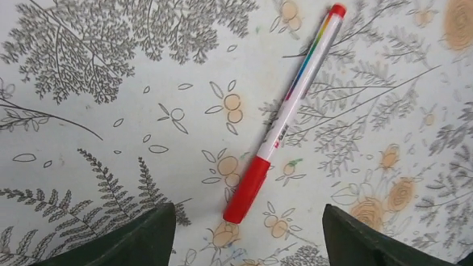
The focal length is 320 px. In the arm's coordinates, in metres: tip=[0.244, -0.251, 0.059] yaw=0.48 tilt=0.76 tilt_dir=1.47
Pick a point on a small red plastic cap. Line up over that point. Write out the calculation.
Small red plastic cap: at (337, 9)
Going straight down, the gripper lands at: (215, 186)
Offset right in the picture: about 0.075 m
Offset up in the picture: about 0.102 m
Picture right, in the arm's axes = (cos(yaw), sin(yaw)) = (cos(0.48), sin(0.48)) = (0.887, 0.462)
Picture up, in the arm's axes = (-sin(yaw), cos(yaw)) = (-0.462, 0.887)
Move = offset right * picture right + offset up * picture up = 0.075 * (0.887, 0.462) + 0.102 * (-0.462, 0.887) = (0.019, 0.125) m
Target = tip + move = (0.244, -0.251) + (0.019, 0.125) = (0.263, -0.126) m
Length of the move = sqrt(0.019^2 + 0.125^2) = 0.126 m
Lined up before the move (within 0.02 m)? 0.126 >= 0.02, so no
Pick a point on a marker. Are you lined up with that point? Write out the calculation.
Marker: at (240, 202)
Going straight down, the gripper lands at: (215, 186)
Offset right in the picture: about 0.013 m
Offset up in the picture: about -0.010 m
Picture right, in the arm's axes = (cos(yaw), sin(yaw)) = (cos(0.48), sin(0.48)) = (0.887, 0.462)
Picture up, in the arm's axes = (-sin(yaw), cos(yaw)) = (-0.462, 0.887)
Move = offset right * picture right + offset up * picture up = 0.013 * (0.887, 0.462) + (-0.010) * (-0.462, 0.887) = (0.016, -0.003) m
Target = tip + move = (0.244, -0.251) + (0.016, -0.003) = (0.260, -0.254) m
Length of the move = sqrt(0.016^2 + (-0.003)^2) = 0.016 m
Lined up (within 0.02 m)? 0.016 < 0.02, so yes
